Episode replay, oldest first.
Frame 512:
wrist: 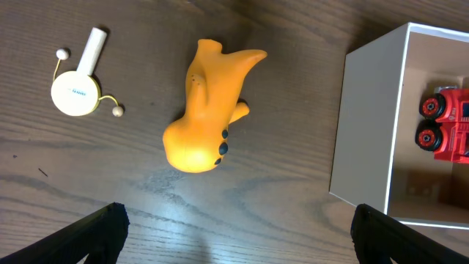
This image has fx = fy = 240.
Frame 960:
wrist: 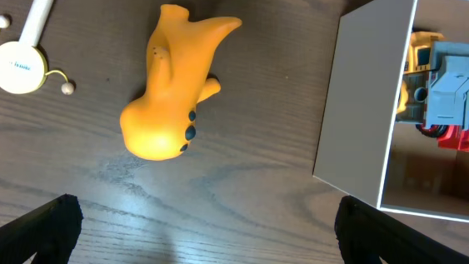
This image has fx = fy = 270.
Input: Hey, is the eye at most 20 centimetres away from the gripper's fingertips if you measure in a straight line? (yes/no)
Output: Yes.
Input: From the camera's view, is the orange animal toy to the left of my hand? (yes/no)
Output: Yes.
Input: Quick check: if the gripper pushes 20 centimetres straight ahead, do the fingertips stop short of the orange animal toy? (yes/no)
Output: No.
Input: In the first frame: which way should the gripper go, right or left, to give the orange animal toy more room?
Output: Right.
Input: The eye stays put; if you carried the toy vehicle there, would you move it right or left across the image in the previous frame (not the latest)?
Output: Left.
